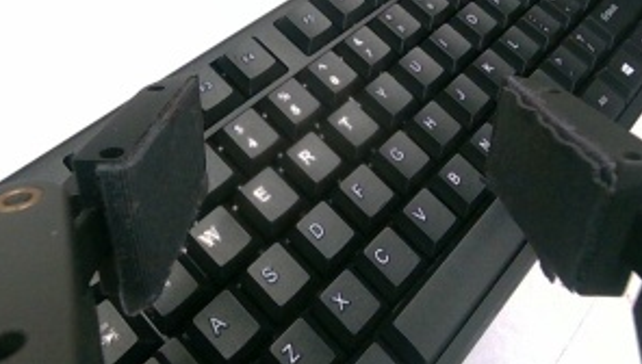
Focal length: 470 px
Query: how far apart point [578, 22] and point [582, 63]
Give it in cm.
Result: 2.8 cm.
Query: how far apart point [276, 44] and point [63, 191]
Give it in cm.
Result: 10.7 cm.
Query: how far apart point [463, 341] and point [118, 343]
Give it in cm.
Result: 9.5 cm.
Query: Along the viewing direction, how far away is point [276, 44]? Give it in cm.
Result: 16.6 cm.
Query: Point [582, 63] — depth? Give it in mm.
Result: 187 mm.
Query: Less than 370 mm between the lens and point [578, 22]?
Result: Yes.
